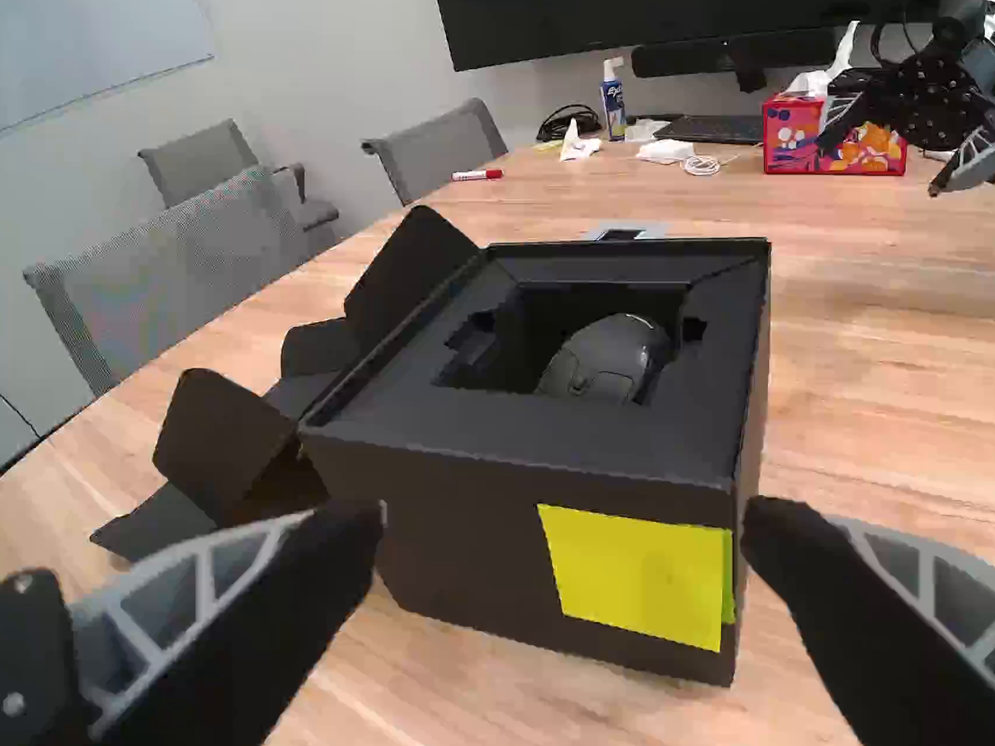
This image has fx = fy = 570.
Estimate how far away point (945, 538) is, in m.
0.325
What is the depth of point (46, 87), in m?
1.713
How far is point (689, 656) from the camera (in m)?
0.266
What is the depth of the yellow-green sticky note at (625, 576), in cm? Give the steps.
Real span: about 7.9 cm
Edge pixels: (552, 567), (731, 591)
Span in the image = sqrt((731 - 552)^2 + (591 - 567)^2) = 181 px
Distance from the camera = focal length * real span / span in the image = 570 * 7.9 / 181 = 24.9 cm
